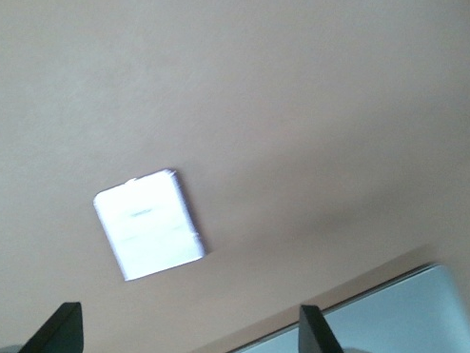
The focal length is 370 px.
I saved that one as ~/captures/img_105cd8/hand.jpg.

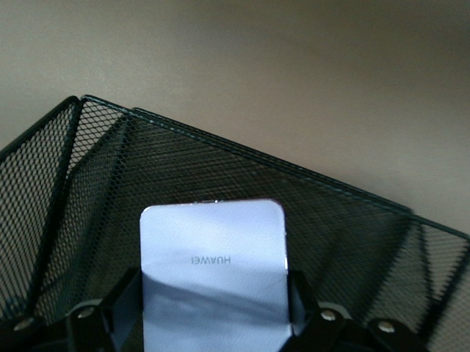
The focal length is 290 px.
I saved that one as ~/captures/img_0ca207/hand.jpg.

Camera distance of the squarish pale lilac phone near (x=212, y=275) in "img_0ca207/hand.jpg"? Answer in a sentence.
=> Relative to the camera, the squarish pale lilac phone near (x=212, y=275) in "img_0ca207/hand.jpg" sits at a depth of 14.0 cm.
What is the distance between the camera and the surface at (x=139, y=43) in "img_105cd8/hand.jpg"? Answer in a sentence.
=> The image puts the surface at (x=139, y=43) in "img_105cd8/hand.jpg" at a depth of 31.6 cm.
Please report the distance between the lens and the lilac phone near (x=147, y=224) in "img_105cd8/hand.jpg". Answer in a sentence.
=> The image puts the lilac phone near (x=147, y=224) in "img_105cd8/hand.jpg" at a depth of 33.0 cm.
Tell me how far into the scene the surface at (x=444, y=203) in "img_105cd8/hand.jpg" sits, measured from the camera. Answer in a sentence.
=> The distance from the camera to the surface at (x=444, y=203) in "img_105cd8/hand.jpg" comes out to 33.4 cm.
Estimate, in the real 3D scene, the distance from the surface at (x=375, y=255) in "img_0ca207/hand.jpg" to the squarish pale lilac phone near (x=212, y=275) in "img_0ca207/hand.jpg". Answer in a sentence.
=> The squarish pale lilac phone near (x=212, y=275) in "img_0ca207/hand.jpg" lies at a distance from the surface at (x=375, y=255) in "img_0ca207/hand.jpg" of about 15.9 cm.
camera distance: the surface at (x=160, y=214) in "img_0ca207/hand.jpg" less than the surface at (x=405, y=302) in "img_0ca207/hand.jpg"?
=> Yes
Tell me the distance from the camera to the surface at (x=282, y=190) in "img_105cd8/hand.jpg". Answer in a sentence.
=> Along the camera's viewing axis, the surface at (x=282, y=190) in "img_105cd8/hand.jpg" is 33.3 cm out.
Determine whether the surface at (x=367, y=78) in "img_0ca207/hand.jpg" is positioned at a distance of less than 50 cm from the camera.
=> Yes
